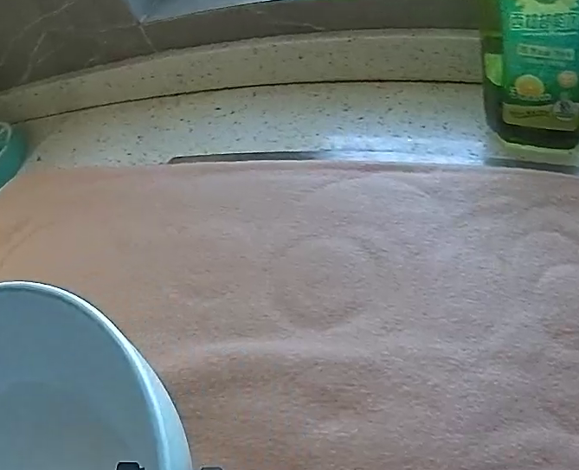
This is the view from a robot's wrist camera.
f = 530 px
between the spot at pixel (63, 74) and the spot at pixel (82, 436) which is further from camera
the spot at pixel (63, 74)
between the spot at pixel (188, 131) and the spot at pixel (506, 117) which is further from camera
the spot at pixel (188, 131)
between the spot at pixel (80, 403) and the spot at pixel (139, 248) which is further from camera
the spot at pixel (139, 248)
